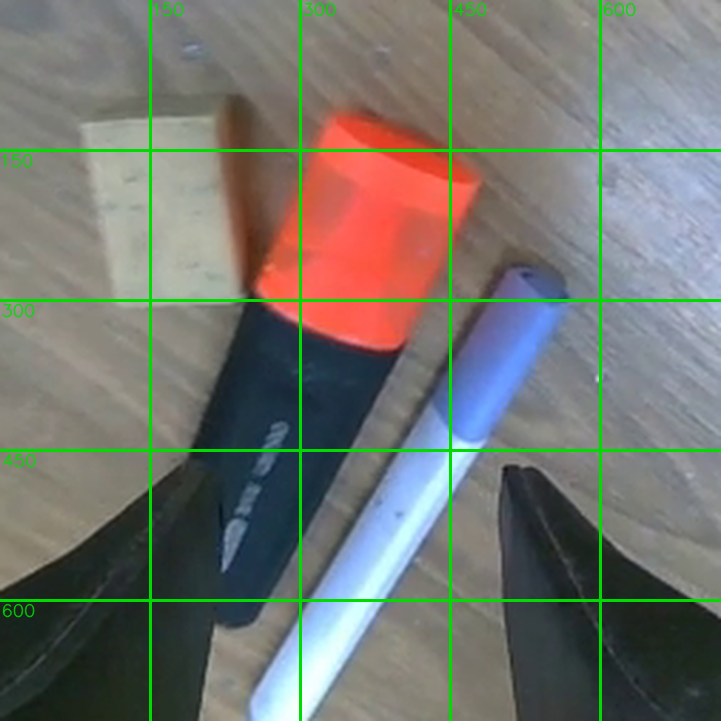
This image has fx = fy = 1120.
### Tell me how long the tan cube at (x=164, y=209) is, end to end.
Approx. 1.3 inches

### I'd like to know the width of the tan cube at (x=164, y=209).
Approx. 0.9 inches

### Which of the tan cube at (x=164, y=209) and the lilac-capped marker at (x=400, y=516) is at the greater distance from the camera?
The lilac-capped marker

